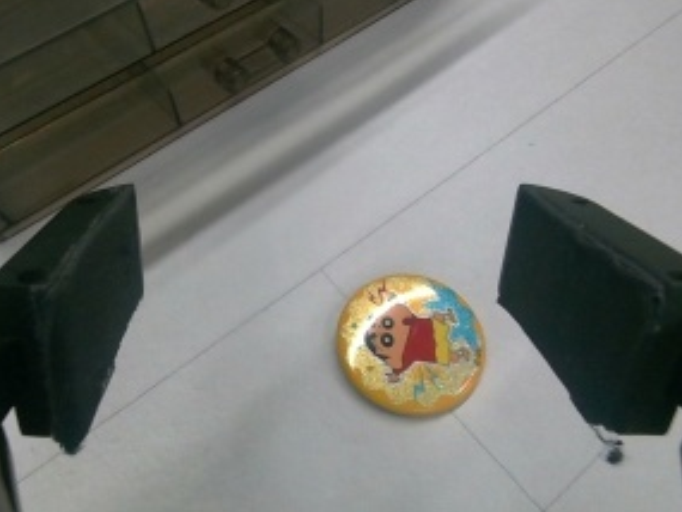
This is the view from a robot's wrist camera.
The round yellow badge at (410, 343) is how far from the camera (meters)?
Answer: 0.153 m
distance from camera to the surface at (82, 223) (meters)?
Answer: 0.085 m
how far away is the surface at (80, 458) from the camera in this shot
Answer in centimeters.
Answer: 13.7 cm
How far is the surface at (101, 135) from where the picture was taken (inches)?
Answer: 6.8 in
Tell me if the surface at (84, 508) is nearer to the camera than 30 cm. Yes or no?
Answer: Yes
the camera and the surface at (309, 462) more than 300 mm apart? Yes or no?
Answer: No
